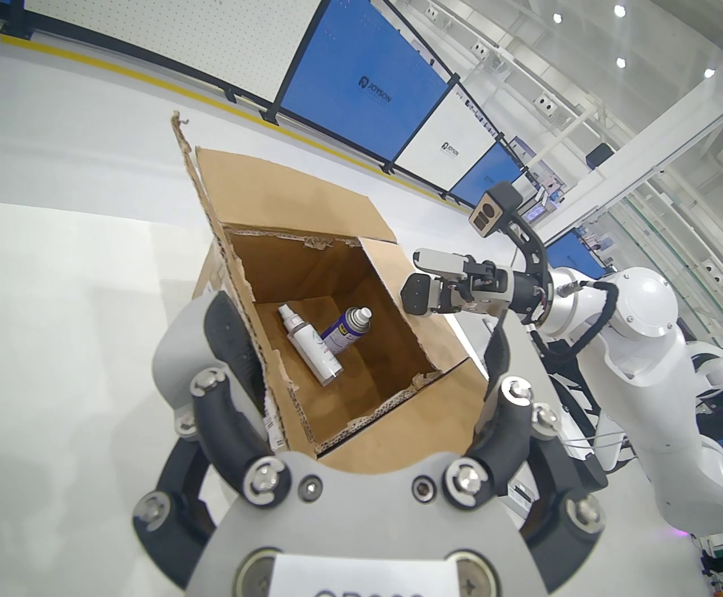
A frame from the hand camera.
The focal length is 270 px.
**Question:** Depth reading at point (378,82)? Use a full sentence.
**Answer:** Seen from the camera, point (378,82) lies at a depth of 2.21 m.

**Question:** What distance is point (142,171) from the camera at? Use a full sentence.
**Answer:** The z-distance from the camera to point (142,171) is 1.14 m.

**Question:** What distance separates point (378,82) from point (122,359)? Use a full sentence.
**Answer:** Taking depth into account, point (378,82) and point (122,359) are 2.73 m apart.

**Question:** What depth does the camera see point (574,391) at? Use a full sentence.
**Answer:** The range from the camera to point (574,391) is 2.03 m.

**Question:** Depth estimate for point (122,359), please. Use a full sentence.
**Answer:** The distance from the camera to point (122,359) comes out to 0.29 m.

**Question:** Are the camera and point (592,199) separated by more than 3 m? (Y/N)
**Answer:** Y

